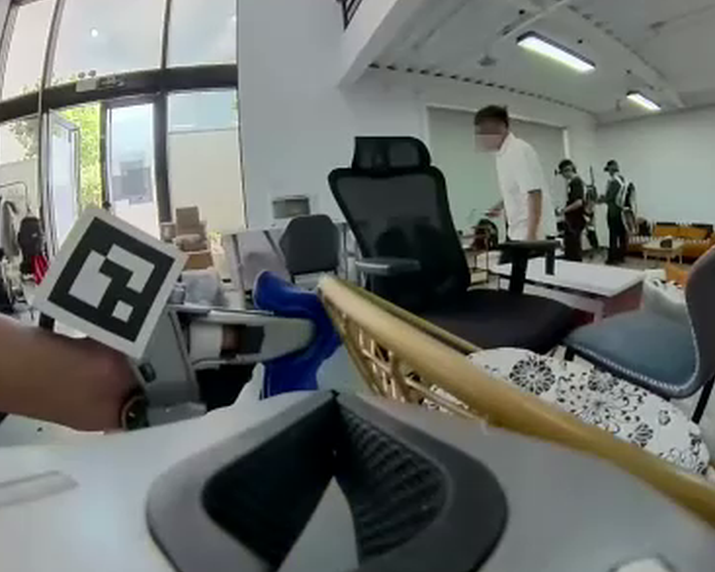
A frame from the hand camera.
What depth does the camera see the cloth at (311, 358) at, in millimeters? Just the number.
243
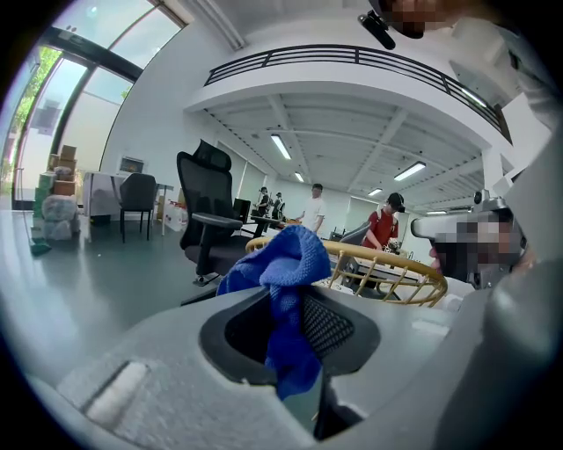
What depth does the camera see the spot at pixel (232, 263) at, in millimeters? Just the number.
571
